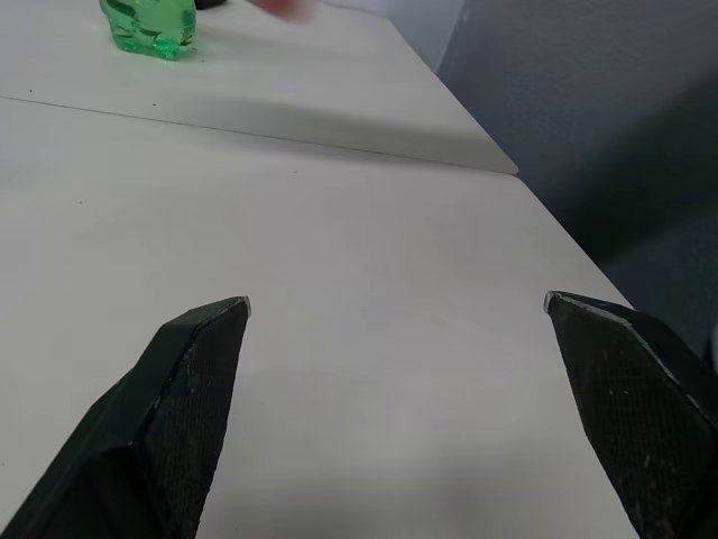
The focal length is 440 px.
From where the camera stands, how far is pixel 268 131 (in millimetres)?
294

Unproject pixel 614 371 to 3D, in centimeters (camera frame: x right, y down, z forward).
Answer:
(4.5, 1.8, 7.6)

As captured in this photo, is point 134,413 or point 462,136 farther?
point 462,136

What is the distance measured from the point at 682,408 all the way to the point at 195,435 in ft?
0.239

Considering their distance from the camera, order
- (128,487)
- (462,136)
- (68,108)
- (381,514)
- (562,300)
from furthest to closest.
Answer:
(462,136) > (68,108) > (381,514) > (562,300) > (128,487)

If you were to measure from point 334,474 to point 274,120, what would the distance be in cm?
24.8

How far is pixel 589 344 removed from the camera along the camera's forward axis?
0.085 m

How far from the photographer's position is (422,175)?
12.08 inches

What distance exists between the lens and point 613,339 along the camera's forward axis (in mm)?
77

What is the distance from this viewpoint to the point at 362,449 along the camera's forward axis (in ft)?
0.445

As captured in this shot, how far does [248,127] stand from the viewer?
0.290 meters

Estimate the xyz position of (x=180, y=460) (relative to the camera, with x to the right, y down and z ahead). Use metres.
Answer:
(-0.026, 0.029, 0.066)

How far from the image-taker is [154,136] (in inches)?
10.08

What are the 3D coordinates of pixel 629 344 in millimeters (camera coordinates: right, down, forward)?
(46, 12, 72)

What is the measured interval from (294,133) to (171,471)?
0.269 metres

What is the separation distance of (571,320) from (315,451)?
81 mm

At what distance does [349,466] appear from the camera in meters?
0.130

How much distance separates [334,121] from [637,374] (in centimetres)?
29.7

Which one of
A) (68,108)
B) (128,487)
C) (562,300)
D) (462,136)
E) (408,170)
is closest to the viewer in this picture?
(128,487)

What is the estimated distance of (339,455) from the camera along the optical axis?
0.132 metres

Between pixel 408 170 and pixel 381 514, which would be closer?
pixel 381 514
